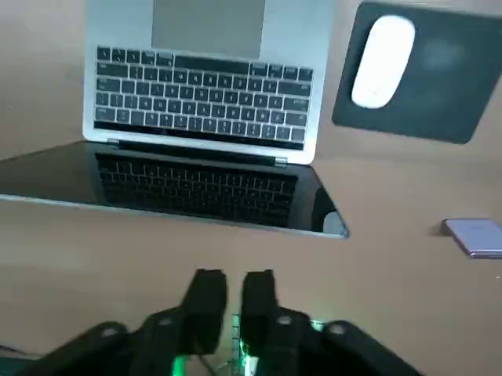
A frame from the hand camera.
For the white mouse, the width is 0.060 m.
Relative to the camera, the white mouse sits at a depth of 0.399 m.
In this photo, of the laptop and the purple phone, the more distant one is the purple phone.
